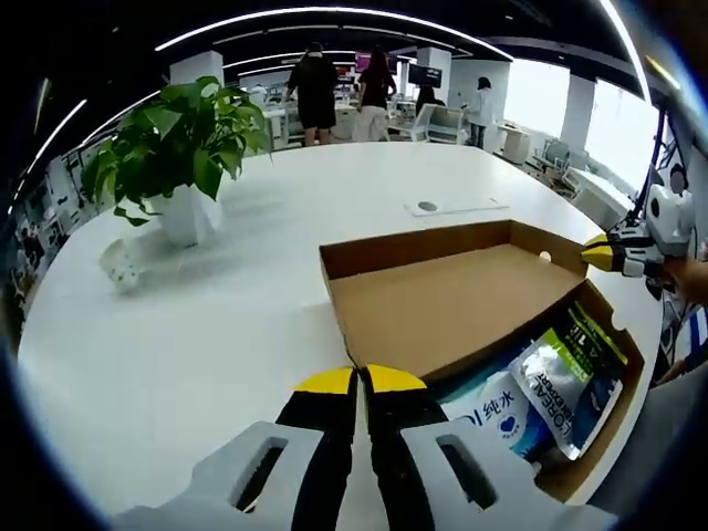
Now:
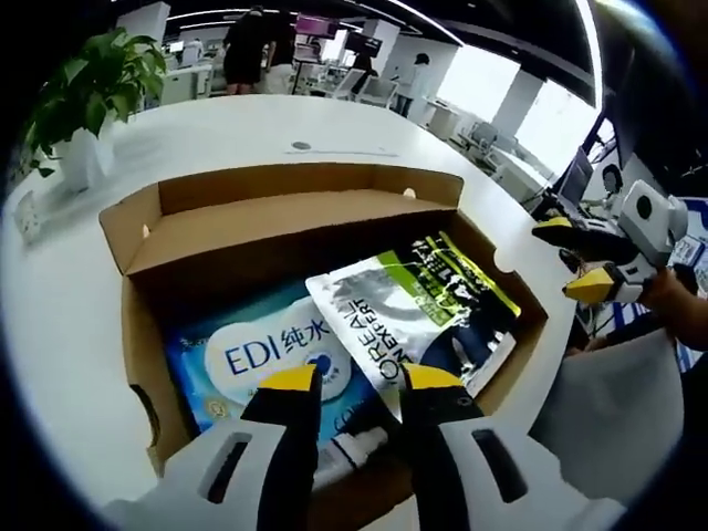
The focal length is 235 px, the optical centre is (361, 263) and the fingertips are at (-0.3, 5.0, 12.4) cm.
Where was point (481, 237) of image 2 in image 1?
[604, 302]
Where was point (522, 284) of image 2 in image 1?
[629, 339]
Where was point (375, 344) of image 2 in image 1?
[551, 405]
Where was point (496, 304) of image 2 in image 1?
[613, 358]
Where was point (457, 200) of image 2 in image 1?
[586, 270]
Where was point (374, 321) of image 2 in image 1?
[550, 388]
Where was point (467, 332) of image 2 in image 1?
[598, 385]
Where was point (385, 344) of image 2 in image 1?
[556, 404]
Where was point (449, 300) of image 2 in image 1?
[587, 361]
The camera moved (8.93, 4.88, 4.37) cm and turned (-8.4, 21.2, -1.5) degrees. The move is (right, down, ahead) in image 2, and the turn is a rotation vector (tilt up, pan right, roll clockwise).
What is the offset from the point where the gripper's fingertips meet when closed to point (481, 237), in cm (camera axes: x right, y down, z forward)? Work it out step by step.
Match in image 1: (604, 302)
Lens distortion: too large to triangulate
Depth by eye ~ 21.5 cm
Right of the camera ~ 12.2 cm
Down from the camera ~ -2.7 cm
Offset = (right, down, depth) - fingertips = (12.2, -2.7, 21.5) - (-0.3, 5.0, 12.4) = (12.5, -7.7, 9.1) cm
Would the fingertips close on that exact spot? no
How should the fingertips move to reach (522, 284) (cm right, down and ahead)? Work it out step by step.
Match in image 1: (629, 339)
Lens distortion: too large to triangulate
Depth by eye ~ 18.6 cm
Right of the camera ~ 15.5 cm
Down from the camera ~ 2.0 cm
Offset = (right, down, depth) - fingertips = (15.5, 2.0, 18.6) - (-0.3, 5.0, 12.4) = (15.8, -3.0, 6.2) cm
Would the fingertips close on that exact spot? no
